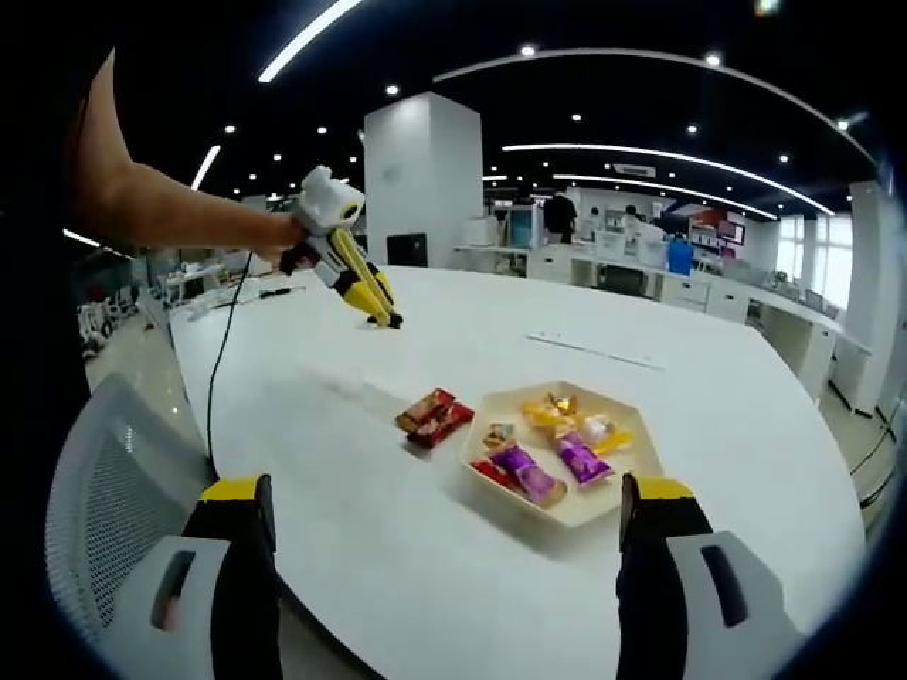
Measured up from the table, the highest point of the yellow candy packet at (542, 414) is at 32 mm.
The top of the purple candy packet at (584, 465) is 25 mm above the table.
